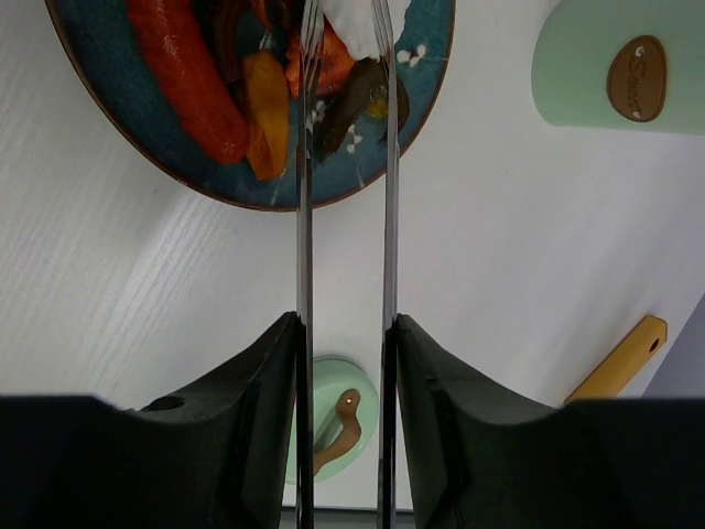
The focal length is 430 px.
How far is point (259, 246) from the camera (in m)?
0.28
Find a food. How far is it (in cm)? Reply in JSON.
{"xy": [266, 82], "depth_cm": 22.5}
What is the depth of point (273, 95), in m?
0.23
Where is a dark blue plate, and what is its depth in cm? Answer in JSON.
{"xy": [94, 28], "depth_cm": 18.1}
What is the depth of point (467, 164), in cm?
35.2
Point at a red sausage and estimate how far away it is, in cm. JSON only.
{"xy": [174, 52], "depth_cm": 18.9}
